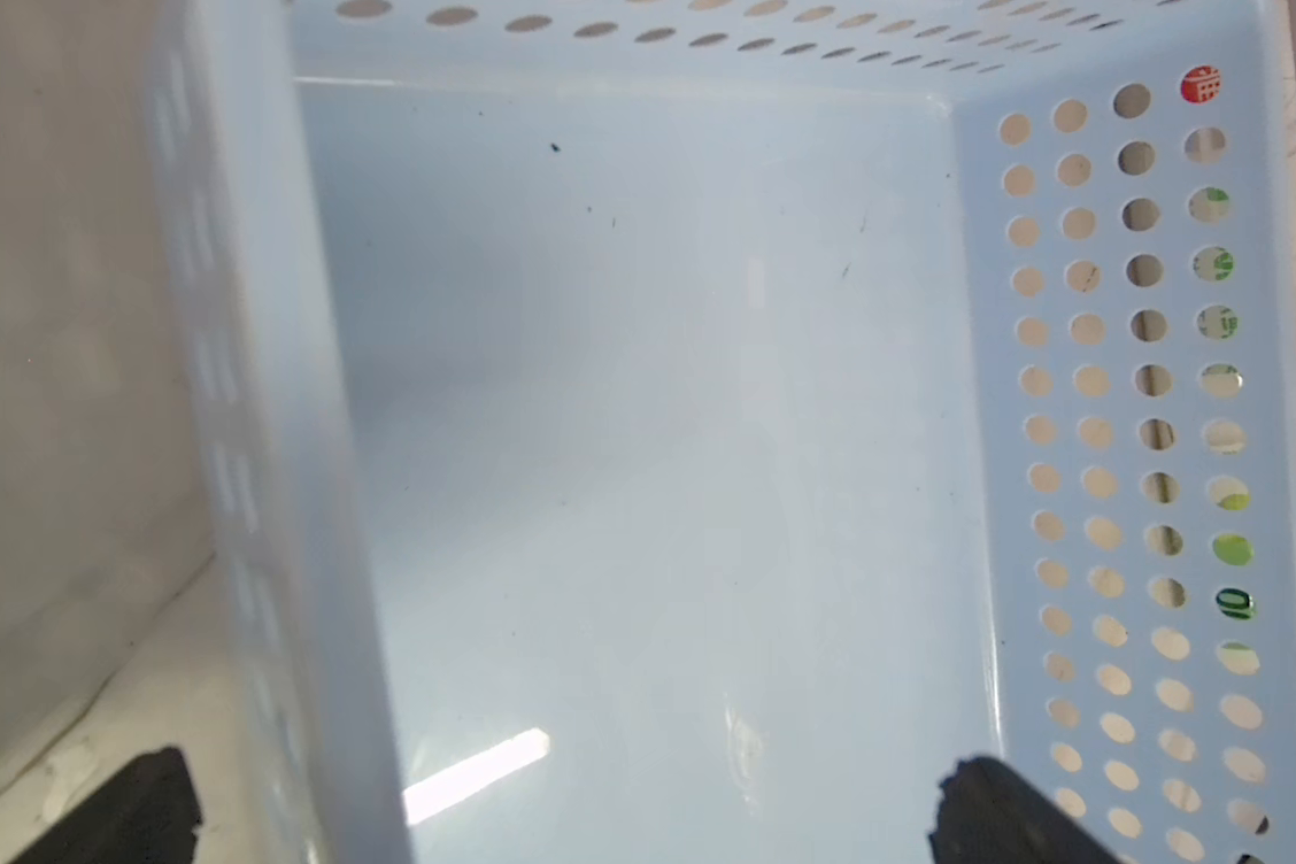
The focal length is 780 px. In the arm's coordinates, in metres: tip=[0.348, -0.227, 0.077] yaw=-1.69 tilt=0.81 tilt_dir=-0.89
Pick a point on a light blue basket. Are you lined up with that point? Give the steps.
Light blue basket: pixel (712, 311)
Going straight down, the gripper lands at: (396, 682)
Offset right in the image ≈ 0.076 m
Offset up in the image ≈ 0.069 m
Image right, in the arm's axes = (cos(yaw), sin(yaw)) = (cos(-1.69), sin(-1.69)) = (-0.119, -0.993)
Image up, in the arm's axes = (-sin(yaw), cos(yaw)) = (0.993, -0.119)
Move = offset right × image right + offset up × image up = 0.076 × (-0.119, -0.993) + 0.069 × (0.993, -0.119) = (0.059, -0.084) m
Goal = tip + move = (0.348, -0.227) + (0.059, -0.084) = (0.407, -0.311) m
Length of the move = √(0.059² + (-0.084)²) = 0.103 m
Lined up (within 0.02 m)? 0.103 ≥ 0.02, so no
